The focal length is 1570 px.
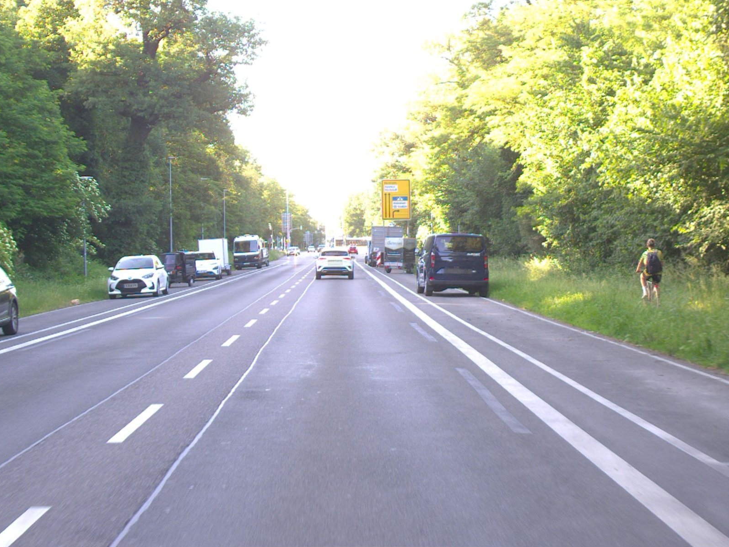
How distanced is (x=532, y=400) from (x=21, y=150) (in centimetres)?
5071

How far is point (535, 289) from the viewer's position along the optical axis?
45546 mm

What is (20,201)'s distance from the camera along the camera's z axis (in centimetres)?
6478

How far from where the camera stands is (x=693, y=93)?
3989 cm

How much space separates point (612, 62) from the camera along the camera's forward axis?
4993 centimetres

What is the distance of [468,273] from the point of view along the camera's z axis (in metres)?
48.8

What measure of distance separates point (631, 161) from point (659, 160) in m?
1.90

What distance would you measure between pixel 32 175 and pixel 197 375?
47.2 metres

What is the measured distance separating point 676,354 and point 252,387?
27.2 ft

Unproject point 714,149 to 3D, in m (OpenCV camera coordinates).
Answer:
(8.57, -3.02, 38.49)

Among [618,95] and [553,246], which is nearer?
[618,95]

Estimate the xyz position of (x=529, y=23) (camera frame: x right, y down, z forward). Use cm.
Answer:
(812, -1226, 7730)

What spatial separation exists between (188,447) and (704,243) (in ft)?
105

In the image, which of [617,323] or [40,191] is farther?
[40,191]

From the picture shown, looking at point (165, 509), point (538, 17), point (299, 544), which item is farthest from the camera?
point (538, 17)

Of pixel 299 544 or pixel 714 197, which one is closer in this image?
pixel 299 544

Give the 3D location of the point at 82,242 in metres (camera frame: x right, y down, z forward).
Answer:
(-14.20, -1.56, 78.82)

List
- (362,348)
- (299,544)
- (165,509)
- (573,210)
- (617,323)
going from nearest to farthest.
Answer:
(299,544)
(165,509)
(362,348)
(617,323)
(573,210)

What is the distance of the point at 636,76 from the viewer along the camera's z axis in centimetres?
4905

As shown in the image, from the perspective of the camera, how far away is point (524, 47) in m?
77.1

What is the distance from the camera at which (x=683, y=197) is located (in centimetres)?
4571

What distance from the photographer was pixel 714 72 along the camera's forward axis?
4026cm

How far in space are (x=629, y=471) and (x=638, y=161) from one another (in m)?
32.3
